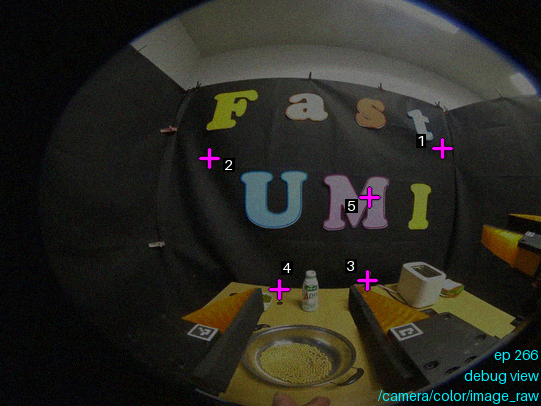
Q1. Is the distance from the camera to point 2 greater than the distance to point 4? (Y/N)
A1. Y

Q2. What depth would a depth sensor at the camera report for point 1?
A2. Looking through the camera, point 1 is about 73.6 centimetres away.

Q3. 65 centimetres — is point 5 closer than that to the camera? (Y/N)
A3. N

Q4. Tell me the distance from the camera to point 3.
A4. Judging by eye, point 3 is 60.0 centimetres from the camera.

